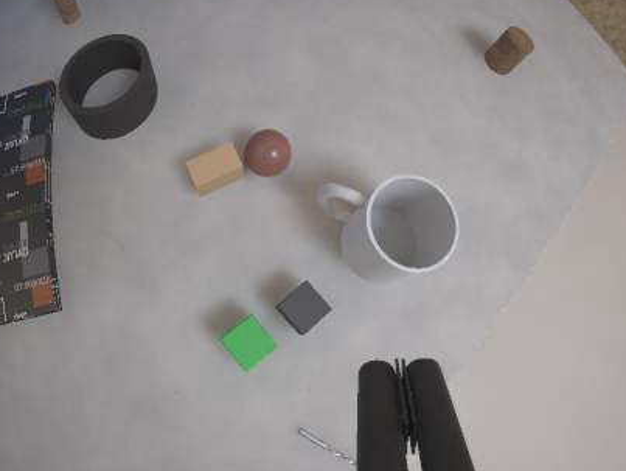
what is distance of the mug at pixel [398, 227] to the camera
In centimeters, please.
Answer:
Roughly 36.5 cm
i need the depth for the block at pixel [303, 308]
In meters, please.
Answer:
Roughly 0.306 m
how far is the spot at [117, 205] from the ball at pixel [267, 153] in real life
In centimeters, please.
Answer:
Roughly 14.8 cm
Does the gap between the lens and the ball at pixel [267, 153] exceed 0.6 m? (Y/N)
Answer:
N
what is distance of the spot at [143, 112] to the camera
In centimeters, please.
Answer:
Roughly 34.1 cm
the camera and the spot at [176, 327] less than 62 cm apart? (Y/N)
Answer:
Y
